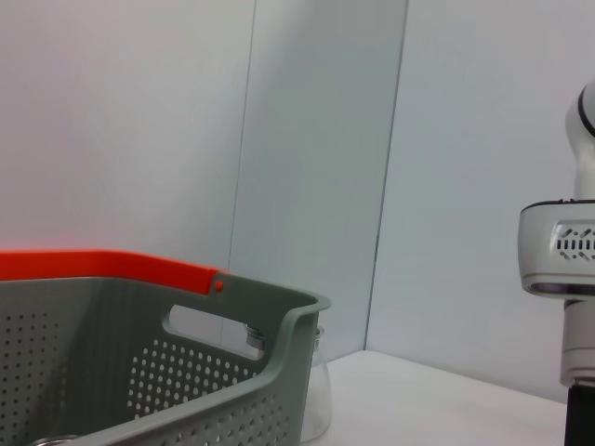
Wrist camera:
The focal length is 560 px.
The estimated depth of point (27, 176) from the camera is 18.1 in.
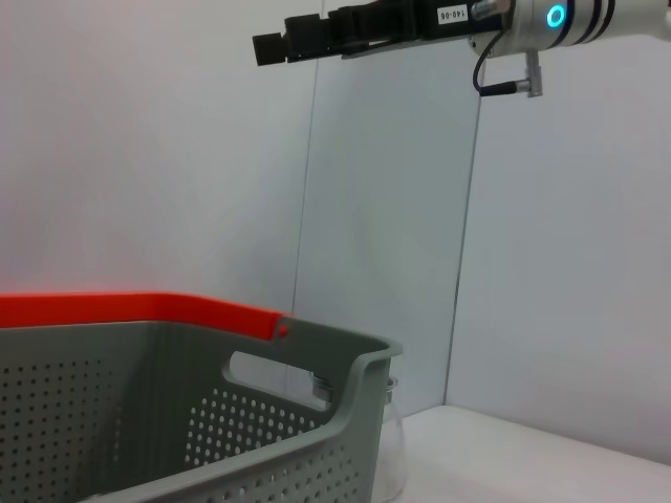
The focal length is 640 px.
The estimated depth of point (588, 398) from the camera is 35.1 in.
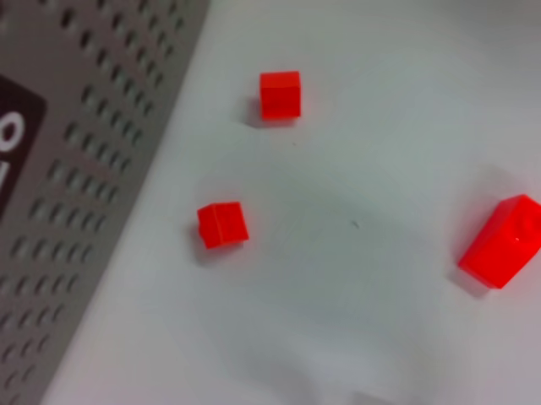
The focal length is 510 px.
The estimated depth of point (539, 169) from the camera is 7.9 in.
